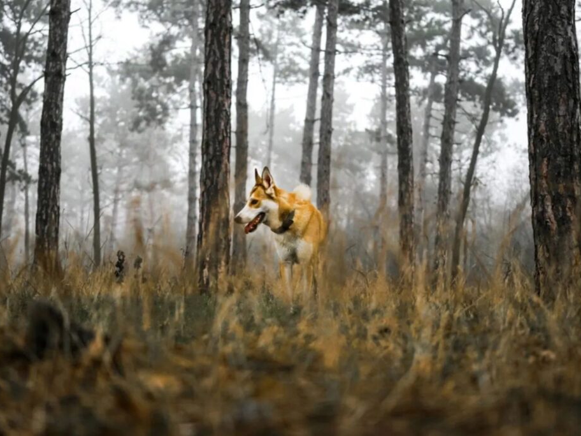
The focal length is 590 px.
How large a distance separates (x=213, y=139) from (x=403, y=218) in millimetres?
4534

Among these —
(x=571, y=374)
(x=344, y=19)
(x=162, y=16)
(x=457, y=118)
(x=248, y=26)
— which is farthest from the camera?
(x=457, y=118)

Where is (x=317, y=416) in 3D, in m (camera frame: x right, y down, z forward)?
(0.08, 0.60, 1.77)

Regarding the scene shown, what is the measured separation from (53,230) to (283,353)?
850 centimetres

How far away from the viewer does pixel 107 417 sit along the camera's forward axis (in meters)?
1.71

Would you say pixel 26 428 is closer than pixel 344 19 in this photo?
Yes

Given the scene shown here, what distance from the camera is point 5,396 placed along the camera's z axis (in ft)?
6.20

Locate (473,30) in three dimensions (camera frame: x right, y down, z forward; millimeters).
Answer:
(8076, -8275, 25921)

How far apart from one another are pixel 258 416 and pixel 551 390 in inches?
41.9

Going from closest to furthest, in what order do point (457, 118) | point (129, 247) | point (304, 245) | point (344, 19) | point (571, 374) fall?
point (571, 374), point (129, 247), point (304, 245), point (344, 19), point (457, 118)

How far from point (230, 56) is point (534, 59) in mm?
3863

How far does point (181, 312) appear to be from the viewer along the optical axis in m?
3.33

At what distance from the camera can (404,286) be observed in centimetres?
531

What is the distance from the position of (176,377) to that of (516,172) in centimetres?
5366

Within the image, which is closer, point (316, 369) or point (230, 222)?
point (316, 369)

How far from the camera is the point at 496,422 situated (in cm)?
176

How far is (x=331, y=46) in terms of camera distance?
16.7 metres

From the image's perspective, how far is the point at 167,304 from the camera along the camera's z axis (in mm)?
4211

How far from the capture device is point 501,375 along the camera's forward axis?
2.22 metres

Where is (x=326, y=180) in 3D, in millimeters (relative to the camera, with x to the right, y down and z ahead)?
(973, -1009, 15858)

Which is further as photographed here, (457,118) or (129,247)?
(457,118)

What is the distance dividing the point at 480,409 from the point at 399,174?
9.12 m

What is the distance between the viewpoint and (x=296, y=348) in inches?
109
